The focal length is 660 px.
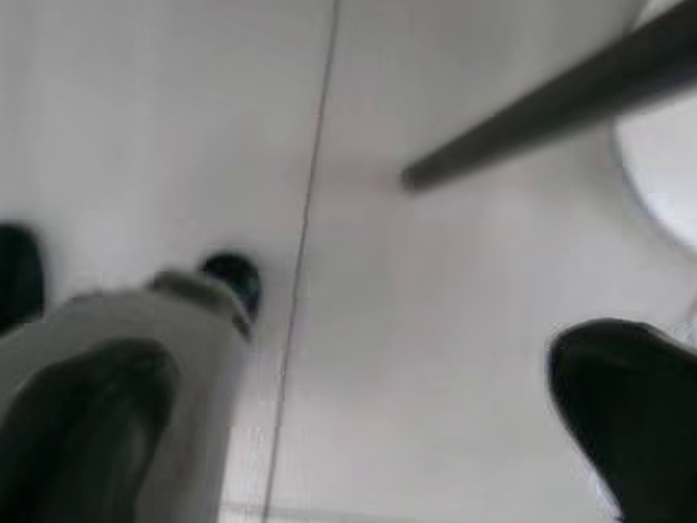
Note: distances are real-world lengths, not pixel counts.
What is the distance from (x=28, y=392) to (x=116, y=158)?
547mm

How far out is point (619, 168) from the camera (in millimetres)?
662

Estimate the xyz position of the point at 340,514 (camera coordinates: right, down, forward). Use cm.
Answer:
(-0.9, 25.0, 64.0)

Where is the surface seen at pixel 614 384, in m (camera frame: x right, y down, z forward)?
(0.036, 0.017, 0.090)

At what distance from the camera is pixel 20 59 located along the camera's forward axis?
1.876ft

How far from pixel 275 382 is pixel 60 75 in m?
0.338

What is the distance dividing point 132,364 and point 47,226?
21.43 inches

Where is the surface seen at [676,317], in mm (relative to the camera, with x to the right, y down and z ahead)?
(335, 58, 690)

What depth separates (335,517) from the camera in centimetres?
63.8

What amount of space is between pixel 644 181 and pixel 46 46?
566mm

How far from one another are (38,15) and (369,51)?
29.9 centimetres

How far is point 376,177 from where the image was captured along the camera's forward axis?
62.5 cm

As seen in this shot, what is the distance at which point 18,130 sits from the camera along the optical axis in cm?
57.1

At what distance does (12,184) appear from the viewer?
22.40 inches

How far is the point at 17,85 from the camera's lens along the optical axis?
0.571 metres

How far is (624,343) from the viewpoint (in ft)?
0.303

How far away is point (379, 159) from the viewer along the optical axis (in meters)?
0.625

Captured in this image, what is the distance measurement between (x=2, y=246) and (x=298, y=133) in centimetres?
27.9
